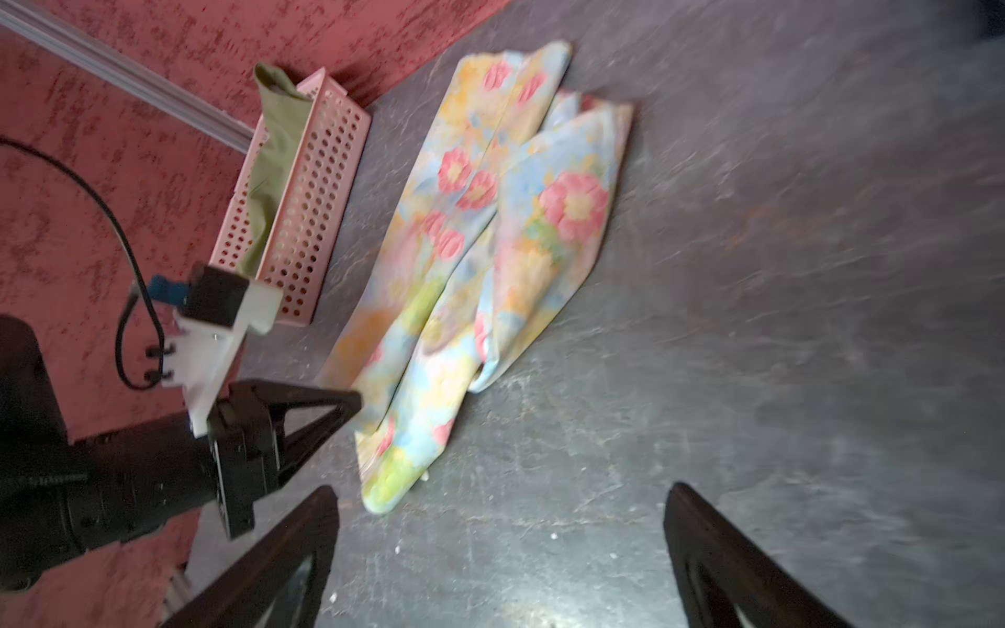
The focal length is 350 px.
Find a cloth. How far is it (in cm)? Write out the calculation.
Position in the image: (479, 205)
Endpoints: (370, 510), (557, 93)
Size in pixels = √((557 − 370)² + (510 − 93)²) = 457 px
Actual size ≈ 37.1 cm
Depth = focal length × actual size ÷ size in pixels = 350 × 37.1 ÷ 457 = 28.4 cm
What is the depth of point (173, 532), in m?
0.591
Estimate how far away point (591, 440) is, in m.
0.227
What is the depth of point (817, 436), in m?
0.165
